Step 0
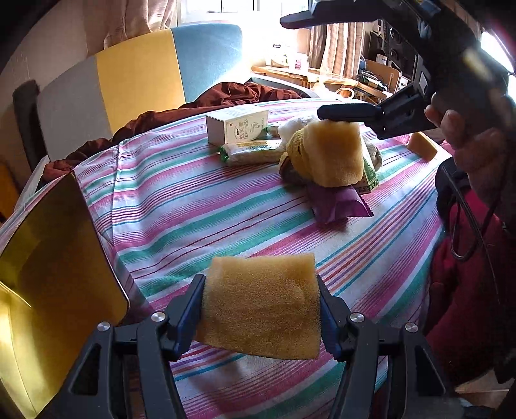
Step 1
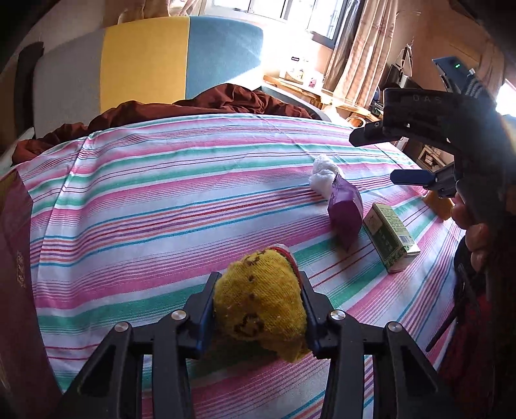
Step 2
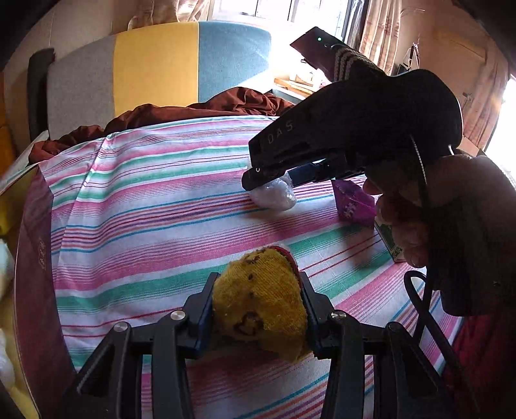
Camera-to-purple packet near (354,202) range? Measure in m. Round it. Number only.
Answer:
0.17
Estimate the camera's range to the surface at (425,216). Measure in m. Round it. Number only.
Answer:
0.07
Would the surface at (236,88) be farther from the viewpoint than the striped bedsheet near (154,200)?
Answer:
yes
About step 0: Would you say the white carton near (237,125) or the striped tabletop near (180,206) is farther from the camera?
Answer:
white carton
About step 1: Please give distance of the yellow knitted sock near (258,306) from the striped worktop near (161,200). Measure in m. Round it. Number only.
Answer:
0.14
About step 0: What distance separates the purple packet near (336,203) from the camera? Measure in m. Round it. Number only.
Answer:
0.19
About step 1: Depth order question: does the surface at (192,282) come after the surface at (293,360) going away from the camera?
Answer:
yes
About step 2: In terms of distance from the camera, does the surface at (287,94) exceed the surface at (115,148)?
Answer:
yes
